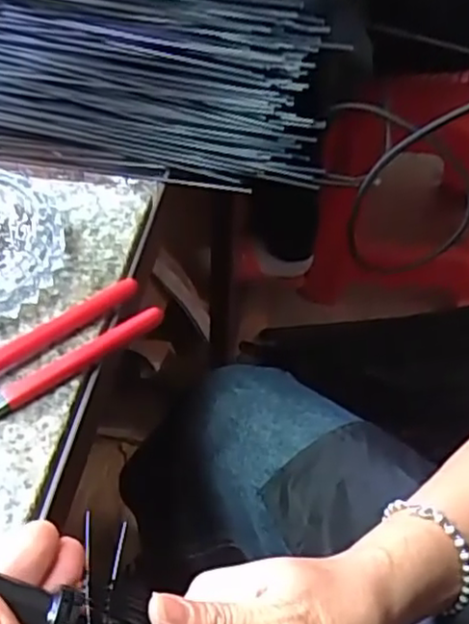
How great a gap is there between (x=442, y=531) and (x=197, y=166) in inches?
12.45

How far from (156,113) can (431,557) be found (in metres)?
0.388

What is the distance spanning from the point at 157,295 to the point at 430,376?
54.7 centimetres

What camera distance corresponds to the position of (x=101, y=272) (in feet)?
1.445

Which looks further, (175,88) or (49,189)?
(175,88)

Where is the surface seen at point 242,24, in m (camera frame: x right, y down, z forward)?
(0.002, -0.227, 0.607)

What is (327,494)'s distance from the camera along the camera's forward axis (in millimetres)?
478

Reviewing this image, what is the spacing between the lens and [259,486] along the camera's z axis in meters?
0.501

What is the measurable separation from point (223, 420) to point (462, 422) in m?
0.839

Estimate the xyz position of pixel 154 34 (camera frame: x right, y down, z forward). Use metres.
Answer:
(-0.070, -0.223, 0.605)

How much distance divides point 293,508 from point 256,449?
0.055 metres

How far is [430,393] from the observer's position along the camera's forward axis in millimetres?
1295

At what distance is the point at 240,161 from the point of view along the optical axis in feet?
1.703

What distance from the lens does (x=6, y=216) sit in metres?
0.458

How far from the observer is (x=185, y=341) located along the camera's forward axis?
1.263 meters

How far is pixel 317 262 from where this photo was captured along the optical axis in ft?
4.538

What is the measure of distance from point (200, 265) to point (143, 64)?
0.847 metres

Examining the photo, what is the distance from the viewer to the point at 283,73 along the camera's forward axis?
585mm

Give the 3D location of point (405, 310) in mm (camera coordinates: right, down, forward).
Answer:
(361, 9, 1523)
